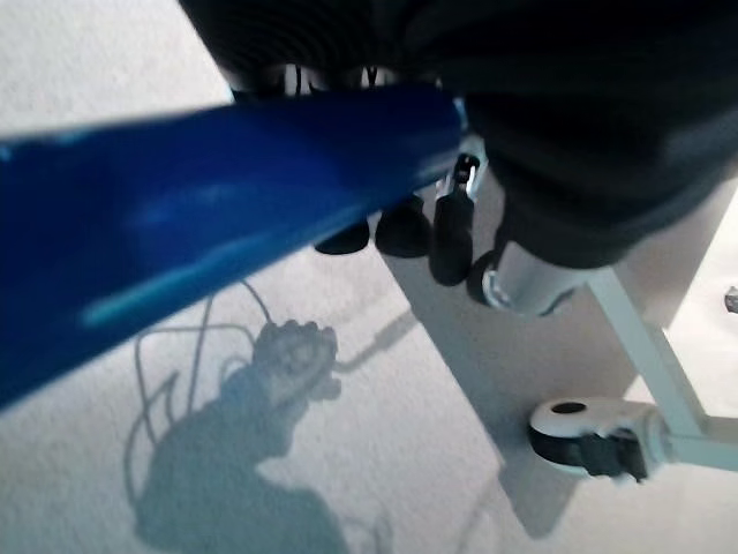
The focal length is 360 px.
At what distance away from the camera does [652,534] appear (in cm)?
61.3

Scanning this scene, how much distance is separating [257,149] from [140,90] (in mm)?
380

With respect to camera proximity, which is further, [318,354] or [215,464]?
[318,354]

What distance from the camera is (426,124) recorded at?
0.10m

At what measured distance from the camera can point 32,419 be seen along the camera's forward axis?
10.48 inches

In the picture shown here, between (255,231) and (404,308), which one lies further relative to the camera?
(404,308)

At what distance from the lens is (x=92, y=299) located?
0.06m

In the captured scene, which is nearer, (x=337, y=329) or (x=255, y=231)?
(x=255, y=231)

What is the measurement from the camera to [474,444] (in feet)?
1.53

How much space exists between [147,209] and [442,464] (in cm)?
44.9

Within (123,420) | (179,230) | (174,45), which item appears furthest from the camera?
(174,45)

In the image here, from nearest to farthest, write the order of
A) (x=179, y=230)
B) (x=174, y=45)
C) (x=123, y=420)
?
(x=179, y=230) → (x=123, y=420) → (x=174, y=45)

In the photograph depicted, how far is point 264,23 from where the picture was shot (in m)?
0.07

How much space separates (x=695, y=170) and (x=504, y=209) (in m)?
0.03

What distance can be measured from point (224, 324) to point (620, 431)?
1.386ft

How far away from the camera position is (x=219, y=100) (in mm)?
387

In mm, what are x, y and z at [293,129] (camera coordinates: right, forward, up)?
(-19, 81, 37)

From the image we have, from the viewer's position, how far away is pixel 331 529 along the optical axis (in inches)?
14.12

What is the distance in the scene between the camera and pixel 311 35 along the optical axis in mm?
68

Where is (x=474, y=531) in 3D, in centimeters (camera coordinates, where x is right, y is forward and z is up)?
(11.9, 44.0, -28.7)

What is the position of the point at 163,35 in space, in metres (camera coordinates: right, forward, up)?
(-0.221, 0.371, 0.269)

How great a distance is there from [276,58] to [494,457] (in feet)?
1.68

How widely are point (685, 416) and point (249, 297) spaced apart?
45.3 centimetres
